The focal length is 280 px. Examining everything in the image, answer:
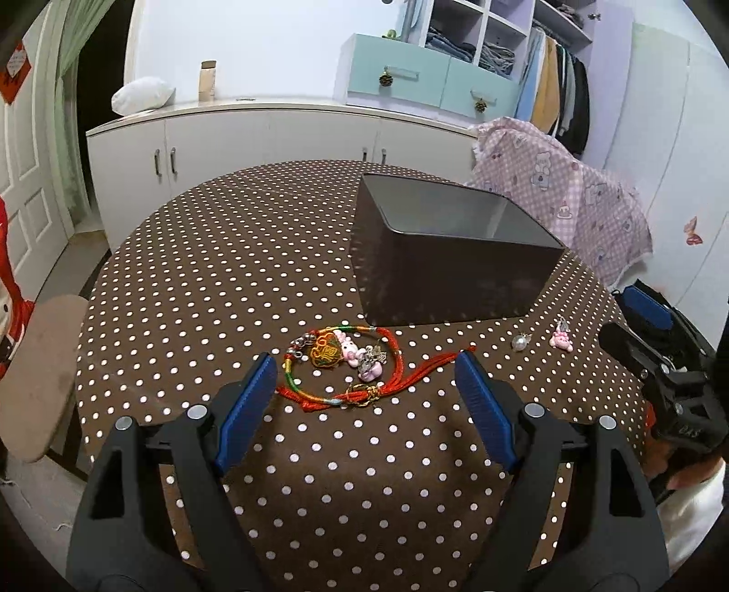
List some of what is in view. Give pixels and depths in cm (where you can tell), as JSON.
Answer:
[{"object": "pearl earring", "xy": [520, 342], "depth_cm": 17.2}, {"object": "pink bunny hair clip", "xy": [562, 338], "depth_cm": 18.2}, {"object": "padded stool", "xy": [41, 373]}, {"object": "dark metal box", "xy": [450, 273], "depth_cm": 15.8}, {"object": "dotted brown tablecloth", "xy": [227, 283], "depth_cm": 18.2}]

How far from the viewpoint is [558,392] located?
0.494 ft

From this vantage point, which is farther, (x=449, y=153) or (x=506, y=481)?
(x=449, y=153)

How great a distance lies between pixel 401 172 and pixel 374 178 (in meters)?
0.28

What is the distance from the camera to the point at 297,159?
2.882 feet

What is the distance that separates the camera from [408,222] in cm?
14.7

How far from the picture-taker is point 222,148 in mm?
785

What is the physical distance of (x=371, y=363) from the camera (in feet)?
0.47

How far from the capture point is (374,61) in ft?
2.55

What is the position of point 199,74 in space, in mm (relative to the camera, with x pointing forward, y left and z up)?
(888, 797, 987)

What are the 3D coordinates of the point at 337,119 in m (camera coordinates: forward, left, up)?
(0.823, 0.094, 0.538)

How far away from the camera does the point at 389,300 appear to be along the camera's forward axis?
16.4cm

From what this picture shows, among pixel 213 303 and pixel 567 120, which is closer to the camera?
pixel 213 303

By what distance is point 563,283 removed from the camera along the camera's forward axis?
263mm

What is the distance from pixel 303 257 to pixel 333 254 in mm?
25

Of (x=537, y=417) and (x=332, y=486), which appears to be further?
(x=332, y=486)

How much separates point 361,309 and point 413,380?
62 millimetres

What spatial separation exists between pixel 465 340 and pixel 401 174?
345mm
